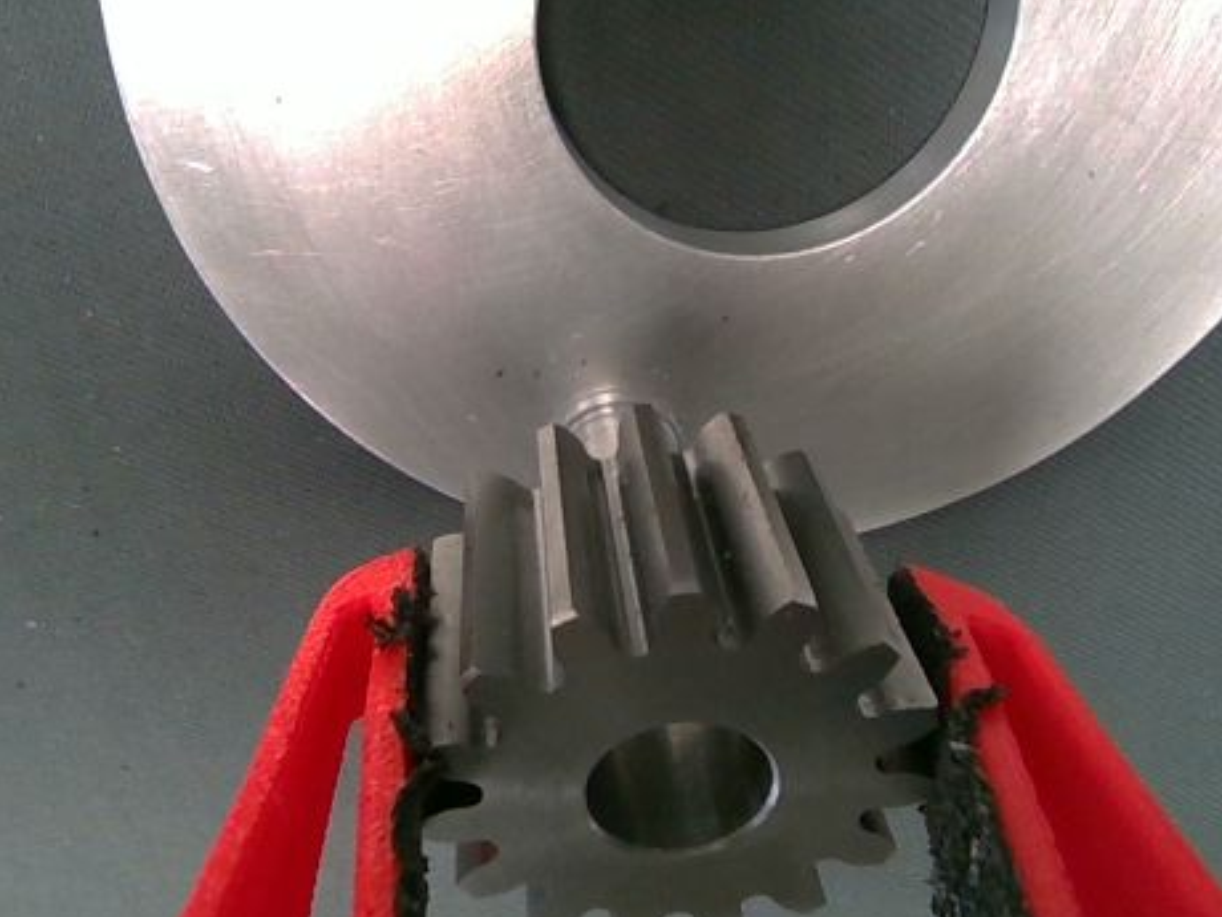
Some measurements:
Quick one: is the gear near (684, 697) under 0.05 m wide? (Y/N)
Y

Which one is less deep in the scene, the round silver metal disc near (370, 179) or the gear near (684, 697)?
the gear

